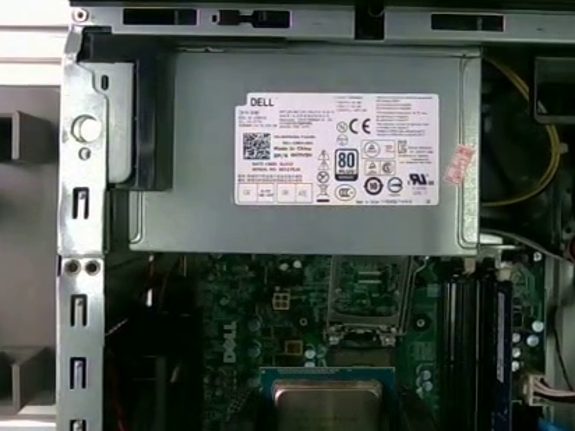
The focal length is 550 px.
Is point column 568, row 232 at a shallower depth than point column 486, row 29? nope
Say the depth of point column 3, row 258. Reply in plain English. The camera is 14.3 in from point column 3, row 258.
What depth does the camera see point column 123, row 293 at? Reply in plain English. It's roughly 9.1 in from the lens.
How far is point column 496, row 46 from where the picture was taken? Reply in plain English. Roughly 7.9 in from the viewpoint.
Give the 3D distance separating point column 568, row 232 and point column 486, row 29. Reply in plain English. I'd say 8.1 in.
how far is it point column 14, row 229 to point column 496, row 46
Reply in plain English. Around 12.3 in.
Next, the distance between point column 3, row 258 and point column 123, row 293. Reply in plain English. roughly 7.0 in
